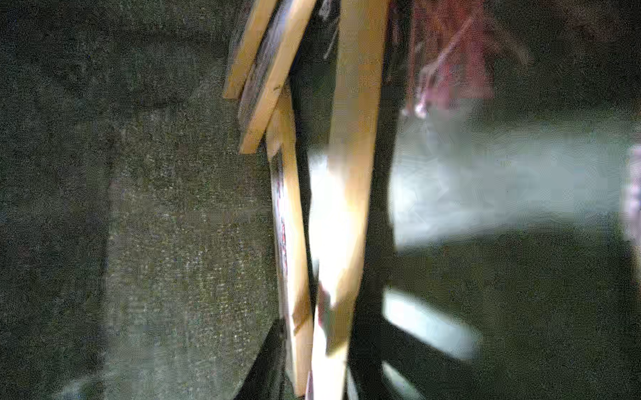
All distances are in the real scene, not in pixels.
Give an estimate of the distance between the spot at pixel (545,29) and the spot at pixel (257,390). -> ~9.3 cm
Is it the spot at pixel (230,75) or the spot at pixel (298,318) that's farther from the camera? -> the spot at pixel (230,75)
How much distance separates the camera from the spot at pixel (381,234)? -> ~6.8 cm
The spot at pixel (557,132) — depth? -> ~3.8 cm
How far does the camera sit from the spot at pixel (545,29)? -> ~4.0 cm
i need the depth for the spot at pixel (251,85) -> ~11.2 cm
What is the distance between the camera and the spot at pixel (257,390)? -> ~6.2 cm
